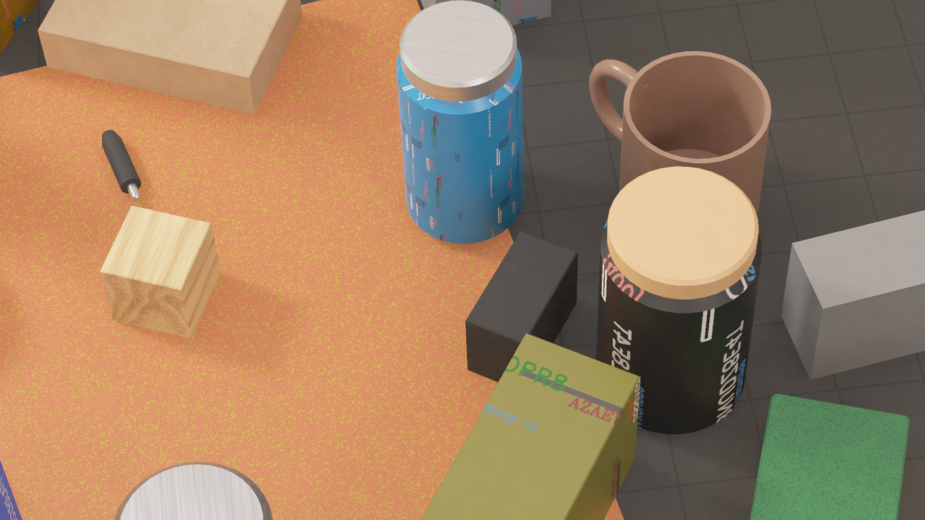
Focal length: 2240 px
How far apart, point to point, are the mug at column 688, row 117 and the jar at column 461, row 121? 16 centimeters.
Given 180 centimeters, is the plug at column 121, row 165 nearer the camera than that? Yes.
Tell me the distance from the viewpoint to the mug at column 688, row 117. 126 centimeters.
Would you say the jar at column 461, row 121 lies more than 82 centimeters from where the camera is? Yes.
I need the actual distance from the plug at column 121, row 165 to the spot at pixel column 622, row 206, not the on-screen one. 33 centimeters.
